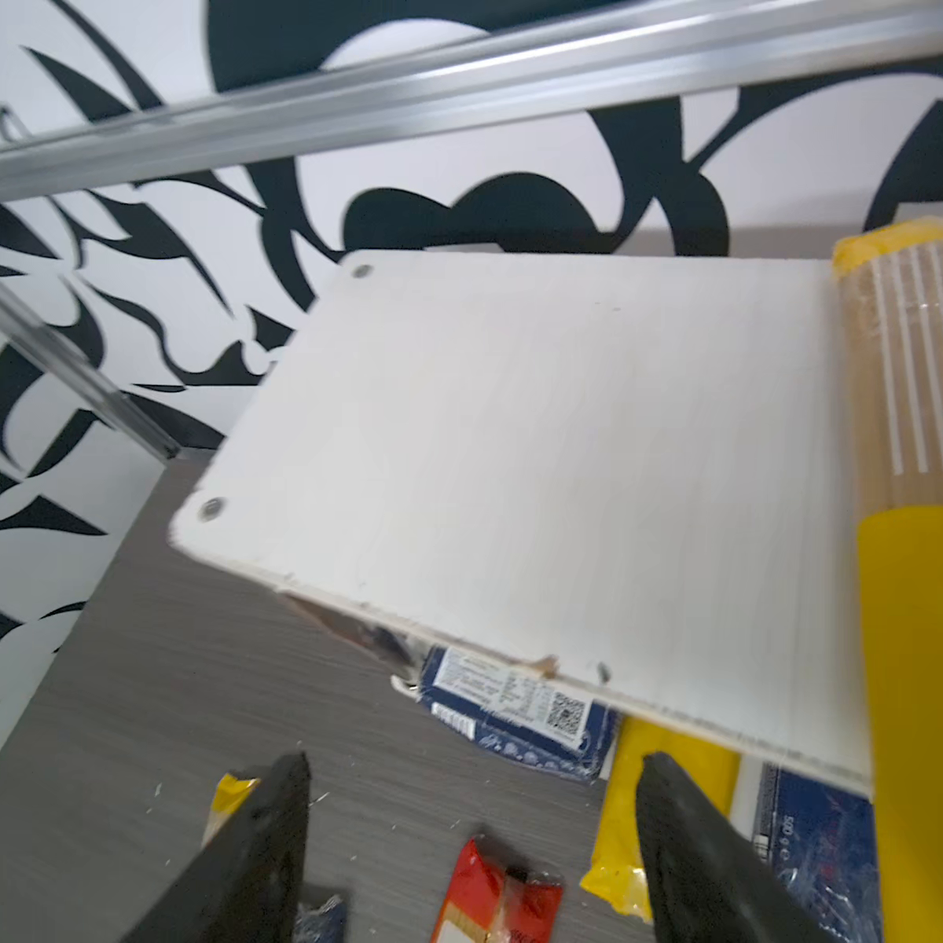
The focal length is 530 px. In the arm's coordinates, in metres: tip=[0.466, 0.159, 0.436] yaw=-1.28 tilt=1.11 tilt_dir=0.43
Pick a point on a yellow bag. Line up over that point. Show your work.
Yellow bag: pixel (617, 875)
Where the gripper would land: (609, 854)
Gap right in the image ≈ 0.003 m
Gap up in the image ≈ -0.010 m
Image right, in the arm's axes = (cos(yaw), sin(yaw)) = (cos(-1.28), sin(-1.28)) = (0.287, -0.958)
Image up, in the arm's axes = (-sin(yaw), cos(yaw)) = (0.958, 0.287)
Move = gap right × image right + gap up × image up = 0.003 × (0.287, -0.958) + (-0.010) × (0.958, 0.287) = (-0.009, -0.006) m
Goal = tip + move = (0.466, 0.159) + (-0.009, -0.006) = (0.457, 0.153) m
Length of the move = √((-0.009)² + (-0.006)²) = 0.011 m
Lined up before moving (within 0.02 m)? 0.011 < 0.02, so yes
